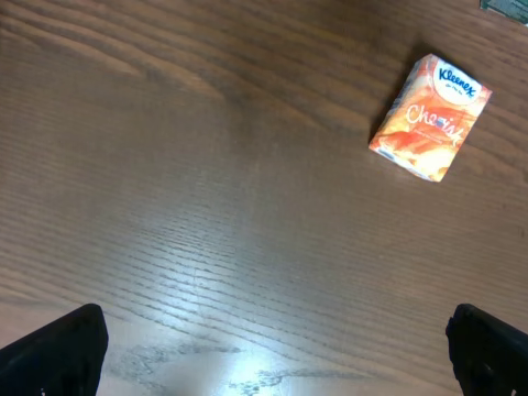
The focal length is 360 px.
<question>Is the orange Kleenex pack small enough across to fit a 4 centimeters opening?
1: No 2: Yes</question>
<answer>1: No</answer>
